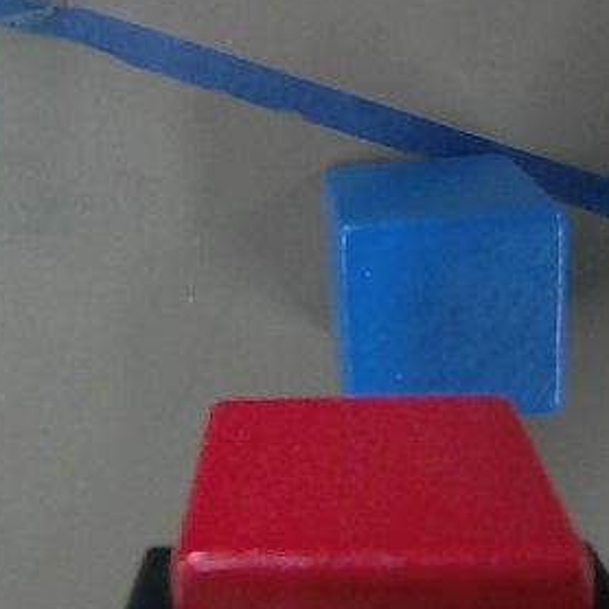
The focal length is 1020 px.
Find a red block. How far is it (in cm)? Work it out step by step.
Location: (384, 570)
Opposite edges: (174, 577), (590, 577)
Span in pixels = 590 - 174 = 416 px
Physical span ~ 5.0 cm
Distance from the camera = focal length * physical span / span in pixels = 1020 * 5.0 / 416 = 12.3 cm
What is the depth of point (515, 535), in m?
0.123
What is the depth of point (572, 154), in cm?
26.4
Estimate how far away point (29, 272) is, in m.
0.267
